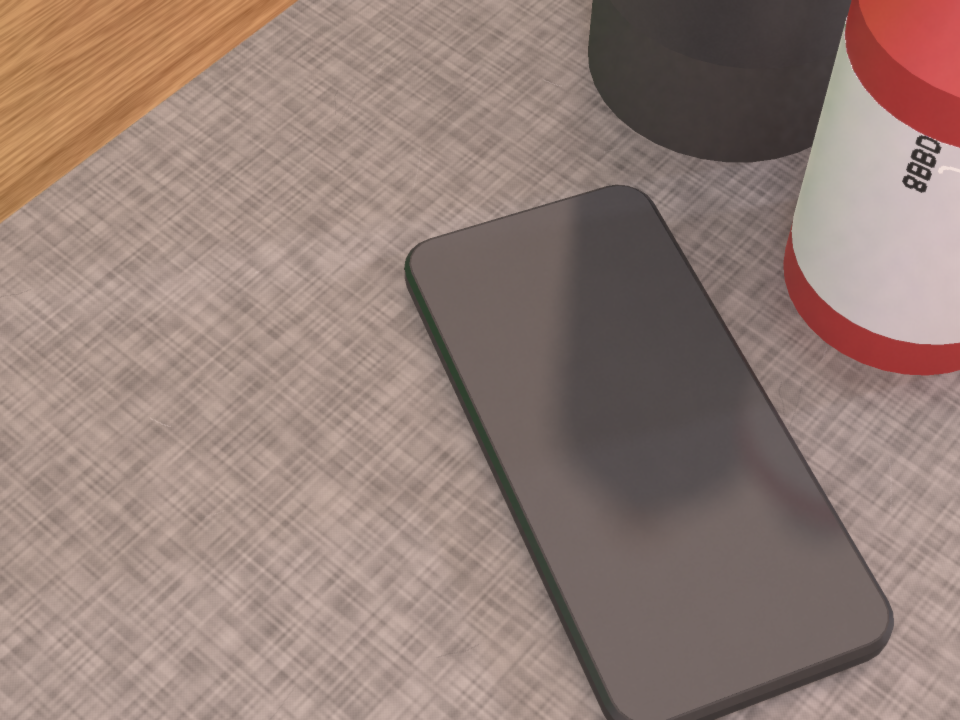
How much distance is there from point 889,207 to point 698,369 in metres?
0.070

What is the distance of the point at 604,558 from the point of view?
411mm

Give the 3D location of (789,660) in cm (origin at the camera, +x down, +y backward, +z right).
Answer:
(7.3, -39.6, 7.5)

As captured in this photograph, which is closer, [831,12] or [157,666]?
[157,666]

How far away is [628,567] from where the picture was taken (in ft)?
1.344

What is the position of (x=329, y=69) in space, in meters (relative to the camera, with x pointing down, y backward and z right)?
(-0.092, -0.518, -0.048)

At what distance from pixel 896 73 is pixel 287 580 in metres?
0.194

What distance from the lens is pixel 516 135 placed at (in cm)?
50.3

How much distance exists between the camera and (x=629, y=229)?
18.58 inches

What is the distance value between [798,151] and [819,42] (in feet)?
0.153

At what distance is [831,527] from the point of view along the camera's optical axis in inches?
16.42

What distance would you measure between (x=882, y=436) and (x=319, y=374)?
0.155 metres

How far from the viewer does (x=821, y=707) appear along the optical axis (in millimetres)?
398

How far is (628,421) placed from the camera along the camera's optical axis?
0.434 metres

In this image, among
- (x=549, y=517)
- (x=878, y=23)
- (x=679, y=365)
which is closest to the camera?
(x=878, y=23)

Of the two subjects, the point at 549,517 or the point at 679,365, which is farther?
the point at 679,365

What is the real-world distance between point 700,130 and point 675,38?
0.115 feet

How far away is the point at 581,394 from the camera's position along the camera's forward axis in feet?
1.441

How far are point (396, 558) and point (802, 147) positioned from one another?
0.607ft

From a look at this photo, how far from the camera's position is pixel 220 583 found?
0.415 metres

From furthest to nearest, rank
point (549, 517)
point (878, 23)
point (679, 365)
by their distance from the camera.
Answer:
point (679, 365) → point (549, 517) → point (878, 23)

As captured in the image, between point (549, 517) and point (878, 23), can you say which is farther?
point (549, 517)

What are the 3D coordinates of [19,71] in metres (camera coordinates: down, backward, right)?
(-0.286, -1.623, -0.457)
